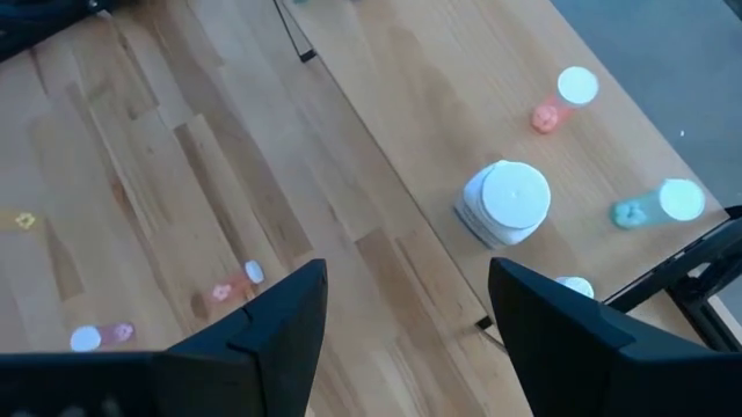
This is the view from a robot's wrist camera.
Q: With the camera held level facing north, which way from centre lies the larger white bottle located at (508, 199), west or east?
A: east
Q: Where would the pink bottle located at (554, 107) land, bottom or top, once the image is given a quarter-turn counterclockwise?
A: top
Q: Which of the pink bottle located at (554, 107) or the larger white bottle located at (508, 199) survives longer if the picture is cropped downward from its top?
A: the larger white bottle
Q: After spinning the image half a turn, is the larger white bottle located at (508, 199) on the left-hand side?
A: yes
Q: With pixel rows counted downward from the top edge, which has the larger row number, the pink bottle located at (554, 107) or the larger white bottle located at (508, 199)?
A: the larger white bottle
